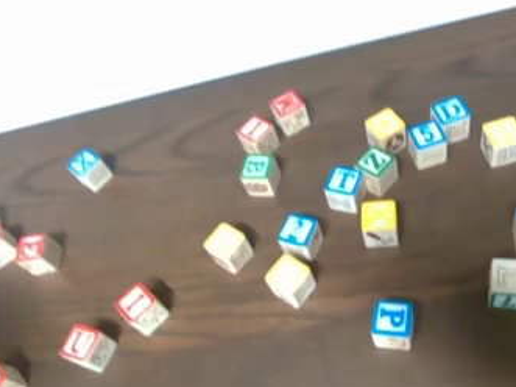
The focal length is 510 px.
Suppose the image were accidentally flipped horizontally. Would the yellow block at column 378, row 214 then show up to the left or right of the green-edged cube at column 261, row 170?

left

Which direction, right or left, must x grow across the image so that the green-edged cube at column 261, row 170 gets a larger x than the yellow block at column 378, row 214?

left

